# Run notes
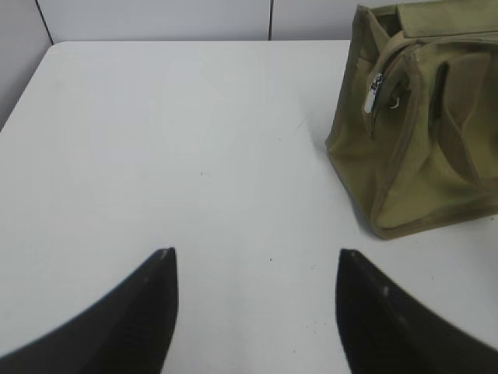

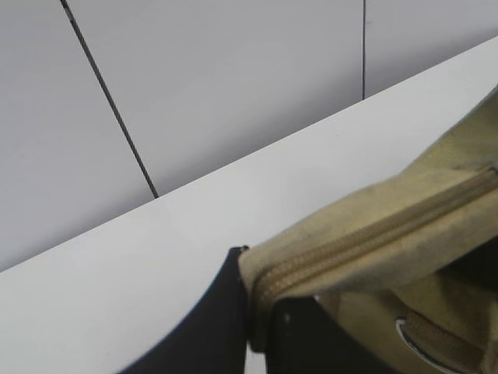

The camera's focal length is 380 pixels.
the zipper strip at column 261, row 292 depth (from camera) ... 9.0 cm
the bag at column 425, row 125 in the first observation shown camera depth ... 32.1 cm
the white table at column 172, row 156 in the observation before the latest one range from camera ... 48.7 cm
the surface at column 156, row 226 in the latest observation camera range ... 45.7 cm
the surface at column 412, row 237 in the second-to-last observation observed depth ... 40.7 cm
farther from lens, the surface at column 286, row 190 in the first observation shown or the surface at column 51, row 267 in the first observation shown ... the surface at column 286, row 190 in the first observation shown
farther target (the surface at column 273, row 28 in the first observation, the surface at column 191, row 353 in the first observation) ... the surface at column 273, row 28 in the first observation
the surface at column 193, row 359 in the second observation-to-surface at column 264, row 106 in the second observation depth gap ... 48.9 cm
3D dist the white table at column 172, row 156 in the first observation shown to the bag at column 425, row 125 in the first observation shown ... 29.6 cm
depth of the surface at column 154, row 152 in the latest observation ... 49.6 cm
